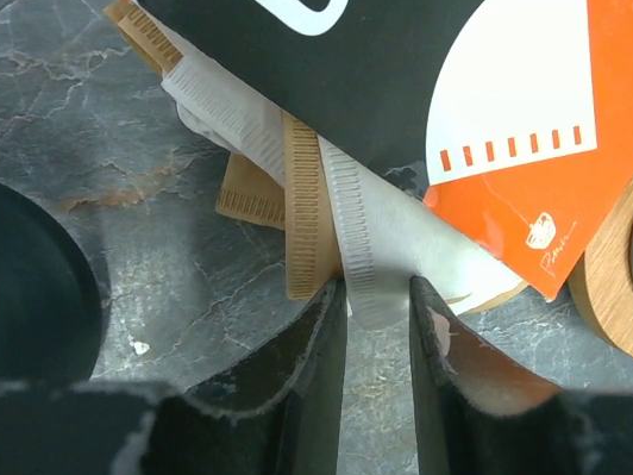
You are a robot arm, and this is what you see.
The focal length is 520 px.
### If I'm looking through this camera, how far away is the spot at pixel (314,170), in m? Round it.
About 0.13 meters

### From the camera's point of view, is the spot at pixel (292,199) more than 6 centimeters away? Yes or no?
Yes

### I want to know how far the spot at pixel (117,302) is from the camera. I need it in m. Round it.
About 0.17 meters

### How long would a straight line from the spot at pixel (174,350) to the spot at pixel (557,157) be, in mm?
About 133 millimeters

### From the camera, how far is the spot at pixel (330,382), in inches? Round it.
About 4 inches

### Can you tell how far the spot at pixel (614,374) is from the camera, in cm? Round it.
About 22 centimeters

